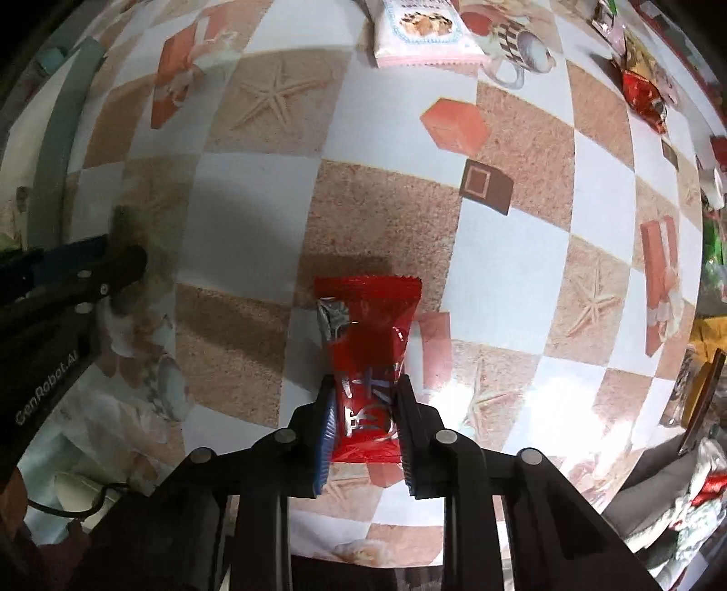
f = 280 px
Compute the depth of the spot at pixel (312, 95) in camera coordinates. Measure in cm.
10.2 centimeters
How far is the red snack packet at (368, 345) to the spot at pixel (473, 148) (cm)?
10.0 centimeters
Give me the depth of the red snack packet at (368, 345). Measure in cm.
10.9 centimeters
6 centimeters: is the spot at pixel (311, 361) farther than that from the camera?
yep
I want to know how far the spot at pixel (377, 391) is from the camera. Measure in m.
0.110 meters
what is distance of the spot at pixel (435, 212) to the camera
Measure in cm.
11.3 centimeters
